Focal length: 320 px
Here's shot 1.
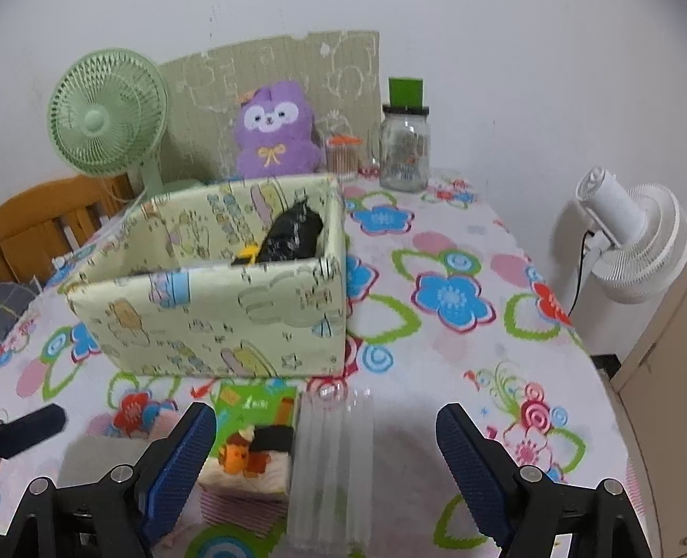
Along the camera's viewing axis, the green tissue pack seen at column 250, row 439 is 15.8 cm out.
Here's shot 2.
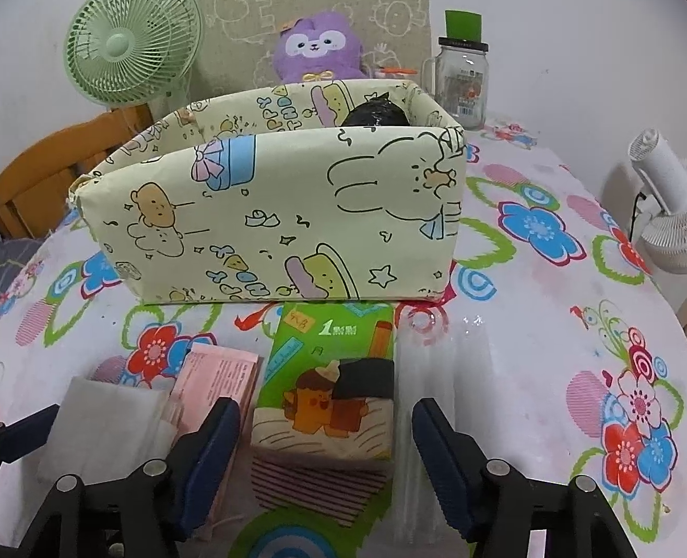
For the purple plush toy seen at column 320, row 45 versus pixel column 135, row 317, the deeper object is the purple plush toy seen at column 320, row 45.
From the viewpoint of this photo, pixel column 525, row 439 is 11.4 cm away.
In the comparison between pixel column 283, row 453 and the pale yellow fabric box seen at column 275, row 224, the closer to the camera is pixel column 283, row 453.
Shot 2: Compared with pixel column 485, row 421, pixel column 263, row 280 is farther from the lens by 3.9 cm.
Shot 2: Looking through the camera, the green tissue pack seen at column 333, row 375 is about 11.9 cm away.
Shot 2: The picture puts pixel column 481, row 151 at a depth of 34.5 cm.
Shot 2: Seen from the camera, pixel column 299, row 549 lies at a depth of 8.8 cm.
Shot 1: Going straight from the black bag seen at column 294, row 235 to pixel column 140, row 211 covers 16.4 cm.
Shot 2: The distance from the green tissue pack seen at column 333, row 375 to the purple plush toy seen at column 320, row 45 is 47.0 cm.
